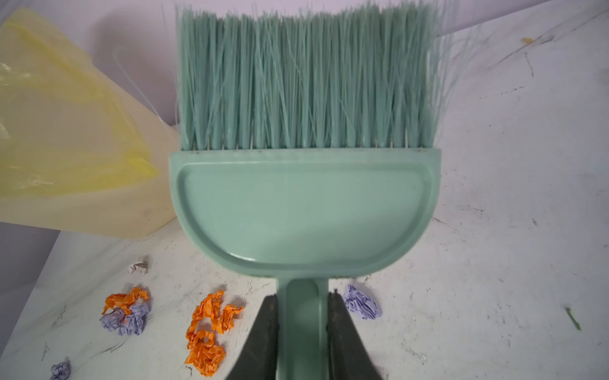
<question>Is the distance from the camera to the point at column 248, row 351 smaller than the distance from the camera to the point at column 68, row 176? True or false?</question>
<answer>true</answer>
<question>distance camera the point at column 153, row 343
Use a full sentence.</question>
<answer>Seen from the camera, the point at column 153, row 343 lies at a depth of 32.2 cm.</answer>
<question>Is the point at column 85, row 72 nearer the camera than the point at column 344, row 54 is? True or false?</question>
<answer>false</answer>
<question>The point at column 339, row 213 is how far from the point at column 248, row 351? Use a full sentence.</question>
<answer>Measured point to point, the point at column 248, row 351 and the point at column 339, row 213 are 5.6 cm apart.</answer>
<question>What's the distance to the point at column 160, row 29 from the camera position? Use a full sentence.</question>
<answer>Along the camera's viewing axis, the point at column 160, row 29 is 37.1 cm out.</answer>
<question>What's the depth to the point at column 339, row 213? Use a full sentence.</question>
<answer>The distance from the camera to the point at column 339, row 213 is 9.2 cm.</answer>
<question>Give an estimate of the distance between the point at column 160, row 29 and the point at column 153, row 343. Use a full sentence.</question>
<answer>The distance from the point at column 160, row 29 to the point at column 153, row 343 is 48.0 cm.</answer>
